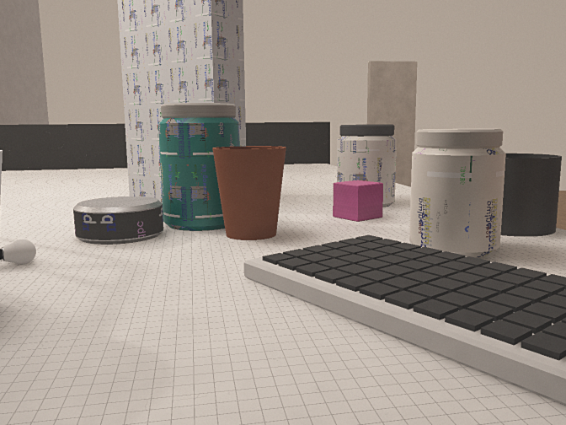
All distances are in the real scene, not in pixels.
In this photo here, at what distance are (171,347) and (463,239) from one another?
25.9cm

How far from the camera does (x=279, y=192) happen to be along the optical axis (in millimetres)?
503

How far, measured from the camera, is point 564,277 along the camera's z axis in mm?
309

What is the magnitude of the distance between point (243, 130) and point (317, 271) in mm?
400

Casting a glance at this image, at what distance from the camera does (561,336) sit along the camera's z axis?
0.740ft

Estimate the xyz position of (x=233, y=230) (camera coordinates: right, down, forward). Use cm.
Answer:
(-4.8, 1.8, 49.8)

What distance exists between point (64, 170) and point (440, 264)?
3.831ft

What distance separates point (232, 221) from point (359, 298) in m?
0.23

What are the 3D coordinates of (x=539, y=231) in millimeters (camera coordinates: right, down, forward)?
(250, 18, 500)

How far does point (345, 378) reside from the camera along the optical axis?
225 millimetres

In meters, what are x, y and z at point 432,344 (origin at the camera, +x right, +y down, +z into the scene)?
(0.072, 0.063, 0.246)

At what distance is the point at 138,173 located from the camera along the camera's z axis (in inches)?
30.39

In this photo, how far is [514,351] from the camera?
218 mm

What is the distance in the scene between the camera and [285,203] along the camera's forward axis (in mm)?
724

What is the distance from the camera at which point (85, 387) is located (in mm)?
220

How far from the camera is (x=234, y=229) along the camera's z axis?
0.50m
